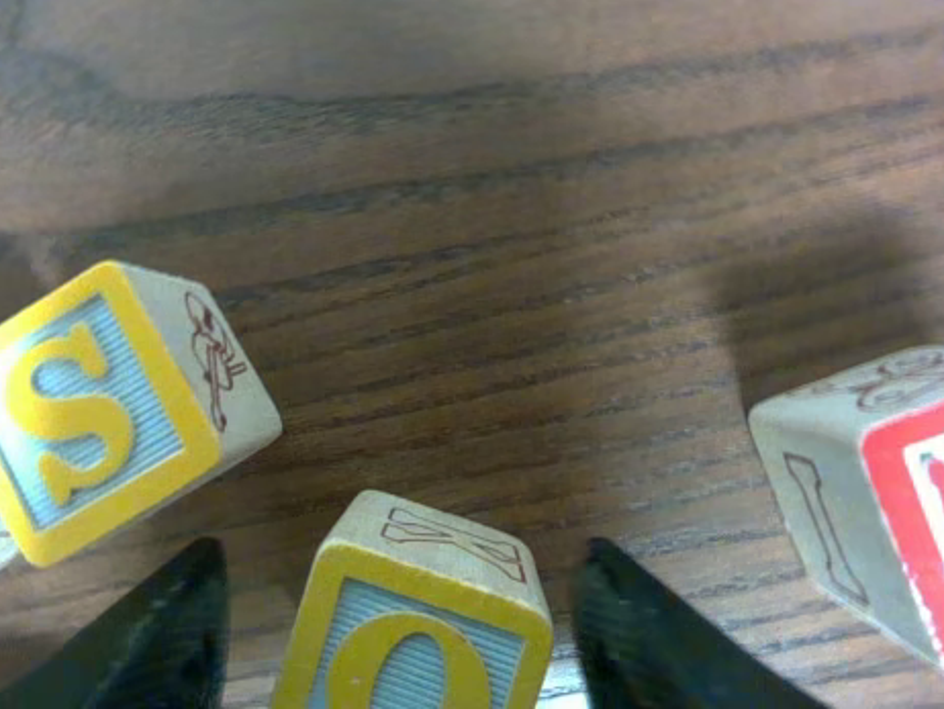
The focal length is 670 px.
**Question:** Toward the block located at (423, 634): must the cube located at (902, 444) shift left or right in the frame?
a) right b) left
**Answer:** b) left

**Question:** On screen, is the cube located at (902, 444) positioned down or up compared with the block located at (423, 634)?
a) up b) down
**Answer:** a) up

